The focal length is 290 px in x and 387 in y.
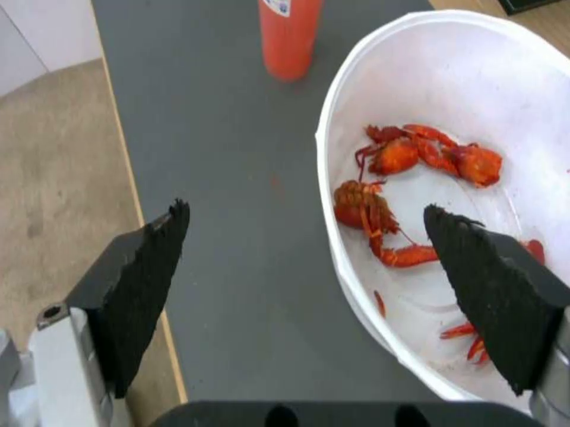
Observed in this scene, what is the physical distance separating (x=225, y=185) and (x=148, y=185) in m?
0.078

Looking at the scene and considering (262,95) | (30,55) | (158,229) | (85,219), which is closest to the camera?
(158,229)

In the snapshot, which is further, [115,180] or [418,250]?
[115,180]

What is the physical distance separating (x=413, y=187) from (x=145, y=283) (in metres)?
0.269

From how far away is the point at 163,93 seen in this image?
0.326 metres

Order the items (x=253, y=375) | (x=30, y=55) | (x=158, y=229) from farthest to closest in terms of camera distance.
1. (x=30, y=55)
2. (x=253, y=375)
3. (x=158, y=229)

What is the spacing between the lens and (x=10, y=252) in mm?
1018

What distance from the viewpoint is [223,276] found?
0.266m

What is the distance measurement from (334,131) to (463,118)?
14.1cm

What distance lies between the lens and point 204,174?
29.8 centimetres

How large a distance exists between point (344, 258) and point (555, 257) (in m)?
0.200

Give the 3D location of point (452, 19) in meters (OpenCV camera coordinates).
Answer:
(0.139, -0.122, 0.239)

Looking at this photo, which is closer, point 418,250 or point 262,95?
point 418,250

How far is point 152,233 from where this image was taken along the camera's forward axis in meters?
0.095

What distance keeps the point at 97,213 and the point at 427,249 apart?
116.0cm

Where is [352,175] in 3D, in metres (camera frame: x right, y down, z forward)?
(0.069, -0.030, 0.295)

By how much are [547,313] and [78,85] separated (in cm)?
158.2

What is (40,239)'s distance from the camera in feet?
3.393

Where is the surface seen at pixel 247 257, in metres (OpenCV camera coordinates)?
(-0.037, 0.031, 0.272)

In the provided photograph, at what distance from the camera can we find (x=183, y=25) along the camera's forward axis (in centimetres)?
35.8

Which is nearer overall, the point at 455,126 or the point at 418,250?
the point at 418,250

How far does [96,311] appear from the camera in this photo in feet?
0.228

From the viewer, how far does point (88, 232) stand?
1.043m
